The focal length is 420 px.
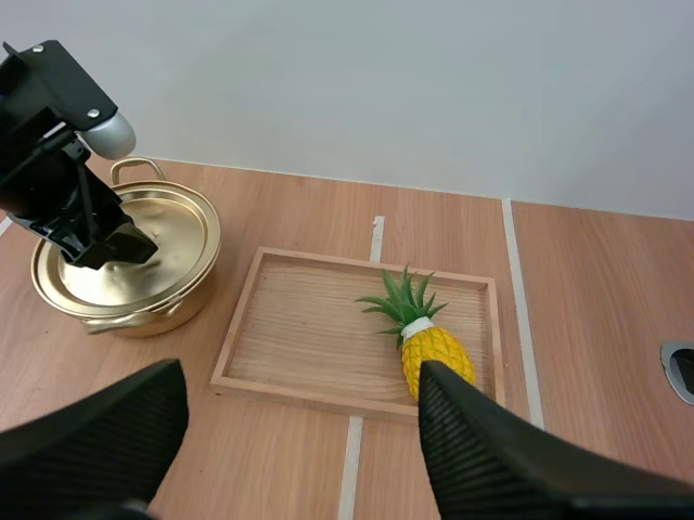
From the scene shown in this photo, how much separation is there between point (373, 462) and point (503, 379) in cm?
13.8

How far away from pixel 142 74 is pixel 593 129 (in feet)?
1.671

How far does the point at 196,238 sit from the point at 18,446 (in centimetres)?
36.0

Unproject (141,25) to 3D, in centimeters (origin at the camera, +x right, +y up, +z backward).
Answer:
(-21.4, 24.7, -42.8)

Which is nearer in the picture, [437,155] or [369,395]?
[369,395]

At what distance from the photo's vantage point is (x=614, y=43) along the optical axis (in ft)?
1.269

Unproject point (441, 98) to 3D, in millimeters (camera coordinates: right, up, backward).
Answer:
(100, 180, -452)

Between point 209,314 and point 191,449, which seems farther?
point 209,314

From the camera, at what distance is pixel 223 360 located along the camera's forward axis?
0.381 m

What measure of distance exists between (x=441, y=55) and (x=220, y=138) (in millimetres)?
286

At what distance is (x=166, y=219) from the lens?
16.50 inches

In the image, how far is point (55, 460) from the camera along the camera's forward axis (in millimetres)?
67

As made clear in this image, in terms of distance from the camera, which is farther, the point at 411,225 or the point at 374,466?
the point at 411,225

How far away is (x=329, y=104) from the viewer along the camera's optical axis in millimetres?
476

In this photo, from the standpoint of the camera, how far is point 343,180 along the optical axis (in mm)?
564

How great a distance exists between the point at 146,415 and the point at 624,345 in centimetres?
47.3

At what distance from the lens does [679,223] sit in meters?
0.537

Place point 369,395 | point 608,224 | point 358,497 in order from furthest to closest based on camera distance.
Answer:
point 608,224, point 369,395, point 358,497

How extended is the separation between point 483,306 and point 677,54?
29.5 cm

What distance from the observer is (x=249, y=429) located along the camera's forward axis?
14.50 inches

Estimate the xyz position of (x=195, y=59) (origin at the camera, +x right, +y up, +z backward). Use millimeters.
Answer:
(-167, 223, -452)

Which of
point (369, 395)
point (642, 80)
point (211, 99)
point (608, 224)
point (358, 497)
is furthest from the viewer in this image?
point (608, 224)

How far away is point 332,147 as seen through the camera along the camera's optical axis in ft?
1.721
